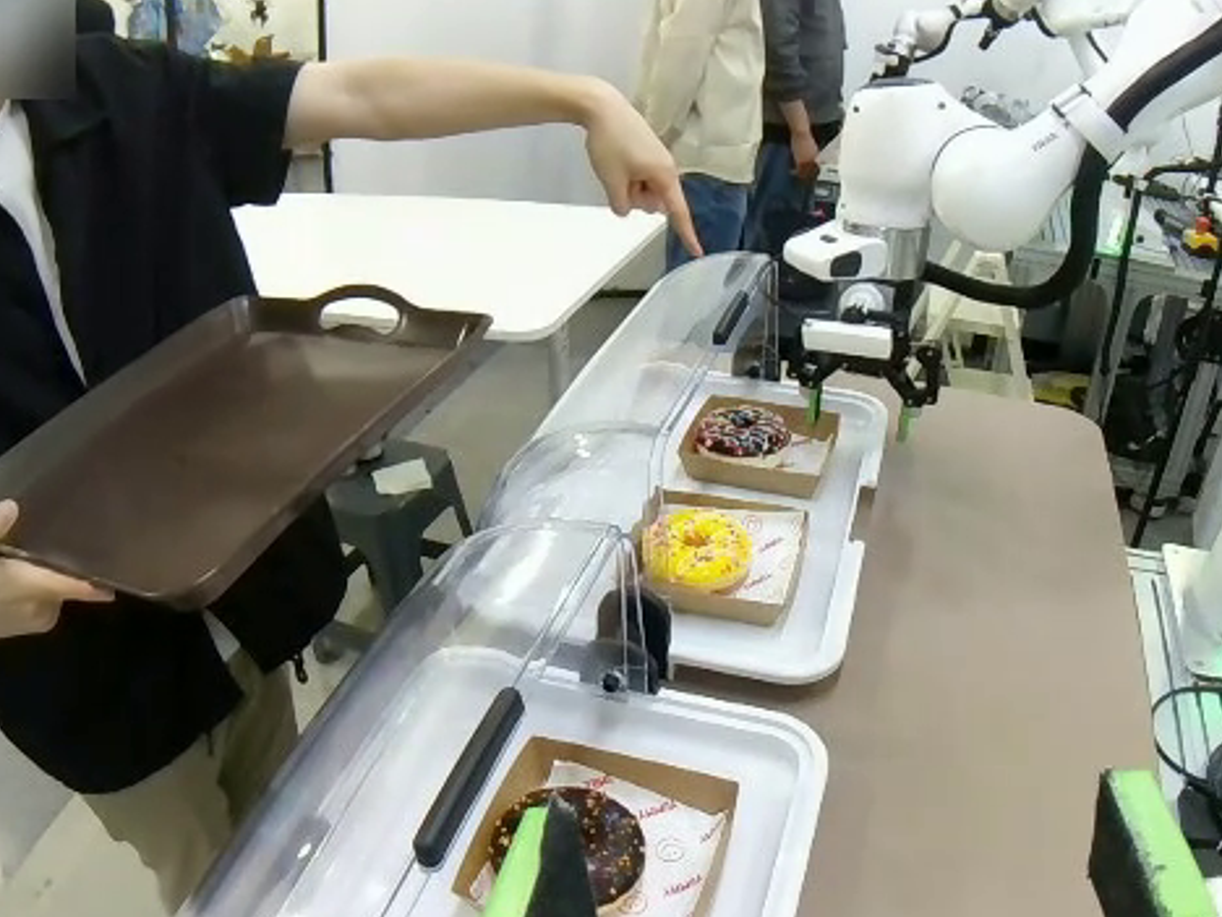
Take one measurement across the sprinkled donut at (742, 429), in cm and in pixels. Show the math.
True span: about 9.5 cm
Edge pixels: (698, 431), (789, 431)
Apparent span = 789 - 698 = 91 px
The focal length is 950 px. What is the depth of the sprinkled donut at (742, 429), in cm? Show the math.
Distance from the camera = focal length * true span / apparent span = 950 * 9.5 / 91 = 99.2 cm
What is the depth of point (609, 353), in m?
0.736
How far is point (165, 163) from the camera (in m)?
0.560
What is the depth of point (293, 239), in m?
1.504
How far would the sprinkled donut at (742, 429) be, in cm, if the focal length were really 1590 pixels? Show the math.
Distance from the camera = focal length * true span / apparent span = 1590 * 9.5 / 91 = 166.0 cm
